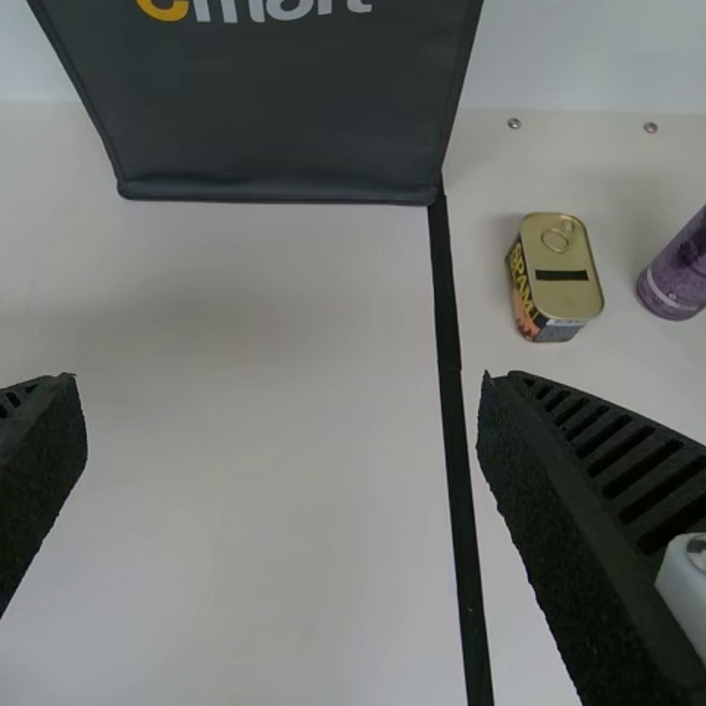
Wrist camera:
Edge to edge, the small can at (552,272) spans 6.6 cm.
The object referred to as the small can at (552,272) is roughly 10.9 cm long.
